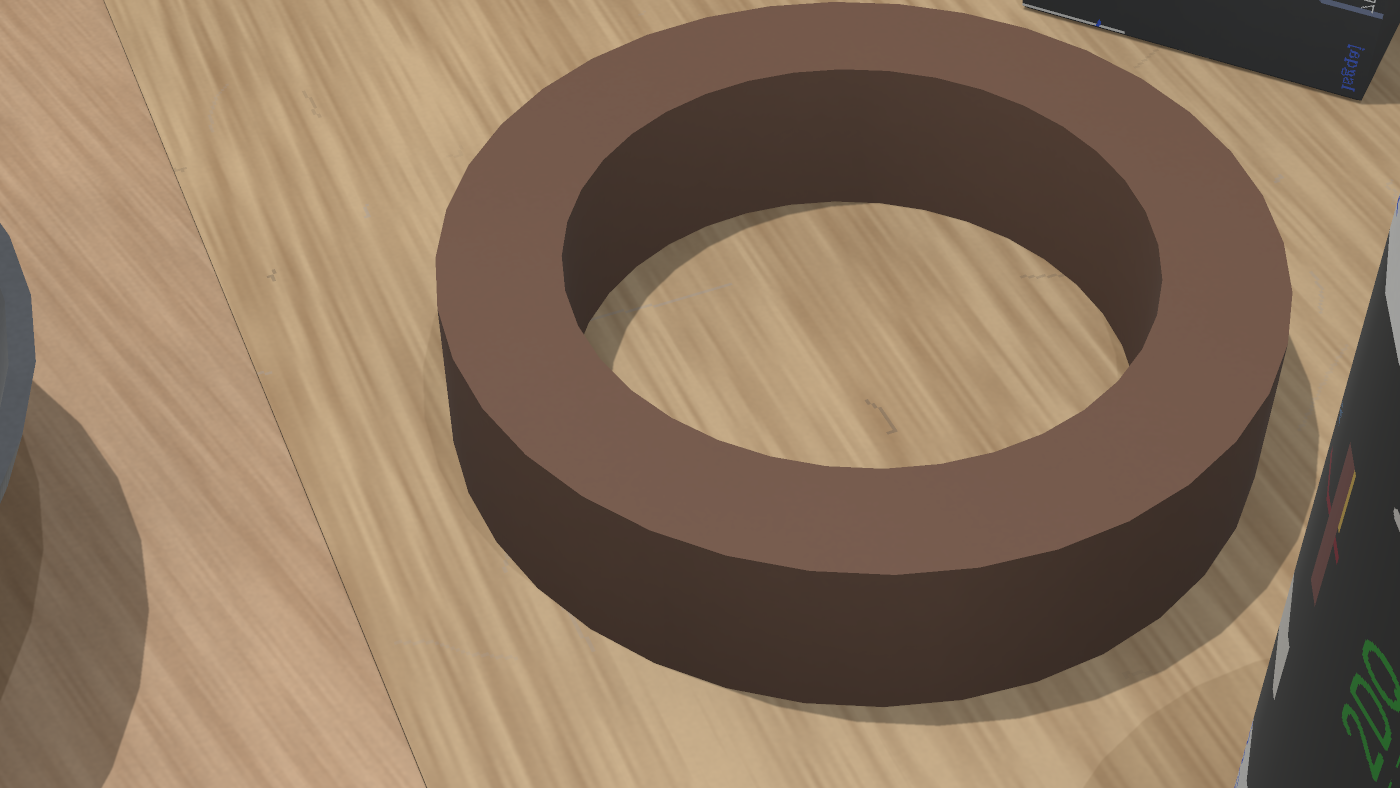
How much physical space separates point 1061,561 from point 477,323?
0.254 feet

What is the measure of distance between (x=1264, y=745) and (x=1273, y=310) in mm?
97

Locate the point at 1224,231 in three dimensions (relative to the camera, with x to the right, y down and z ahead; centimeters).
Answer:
(6.7, -2.1, 28.9)

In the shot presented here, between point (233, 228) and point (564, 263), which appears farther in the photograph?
point (233, 228)

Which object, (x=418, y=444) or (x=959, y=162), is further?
(x=959, y=162)

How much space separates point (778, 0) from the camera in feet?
1.202

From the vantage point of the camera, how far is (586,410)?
10.51 inches

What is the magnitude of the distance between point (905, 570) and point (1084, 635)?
0.098 ft

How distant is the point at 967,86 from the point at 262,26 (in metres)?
0.120

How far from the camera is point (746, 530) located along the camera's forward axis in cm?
25.4

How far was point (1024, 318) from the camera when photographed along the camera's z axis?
31.3 cm

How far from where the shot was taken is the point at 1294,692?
183mm

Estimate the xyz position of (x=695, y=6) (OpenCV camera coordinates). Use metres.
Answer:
(-0.001, -0.063, 0.365)

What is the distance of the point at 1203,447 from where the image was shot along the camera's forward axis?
0.262 m

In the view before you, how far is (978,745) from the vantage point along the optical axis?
262 mm

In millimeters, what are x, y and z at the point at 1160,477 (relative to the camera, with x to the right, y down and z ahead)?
(53, 10, 259)

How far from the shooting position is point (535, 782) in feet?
0.848

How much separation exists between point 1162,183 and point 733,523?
0.270 ft

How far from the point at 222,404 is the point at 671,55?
0.079m

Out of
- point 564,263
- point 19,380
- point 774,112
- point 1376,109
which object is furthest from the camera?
point 1376,109

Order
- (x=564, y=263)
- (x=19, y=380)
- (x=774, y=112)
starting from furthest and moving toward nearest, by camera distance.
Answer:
1. (x=774, y=112)
2. (x=564, y=263)
3. (x=19, y=380)

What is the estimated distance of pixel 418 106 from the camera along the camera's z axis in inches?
13.67

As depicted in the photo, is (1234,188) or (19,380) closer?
(19,380)
